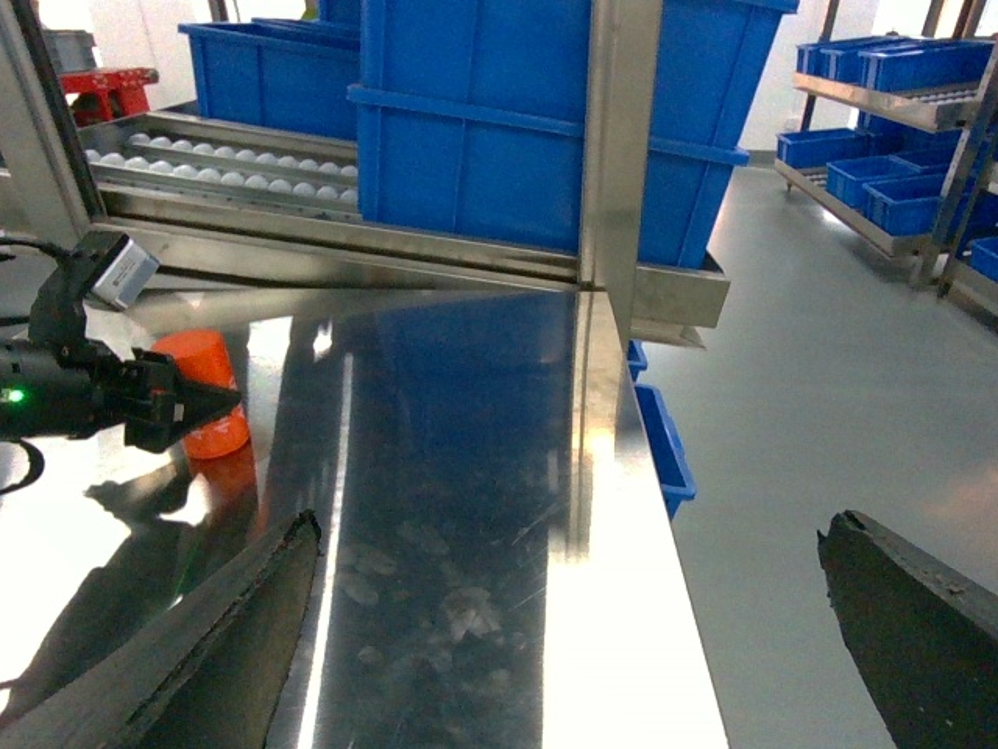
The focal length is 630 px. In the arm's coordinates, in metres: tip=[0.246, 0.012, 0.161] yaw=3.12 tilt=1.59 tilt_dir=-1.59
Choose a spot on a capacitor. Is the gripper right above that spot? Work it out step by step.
Capacitor: pixel (200, 367)
Going straight down, the gripper lands: below the image
Offset right in the image: about -0.217 m
Offset up in the image: about 0.284 m
Image right, in the arm's axes = (cos(yaw), sin(yaw)) = (cos(3.12), sin(3.12)) = (-1.000, 0.022)
Image up, in the arm's axes = (-sin(yaw), cos(yaw)) = (-0.022, -1.000)
Move = offset right * image right + offset up * image up = -0.217 * (-1.000, 0.022) + 0.284 * (-0.022, -1.000) = (0.211, -0.289) m
New position = tip + move = (0.246, 0.012) + (0.211, -0.289) = (0.457, -0.277) m
Distance to move = sqrt(0.211^2 + (-0.289)^2) = 0.358 m
Lined up (within 0.02 m)? 0.358 >= 0.02, so no
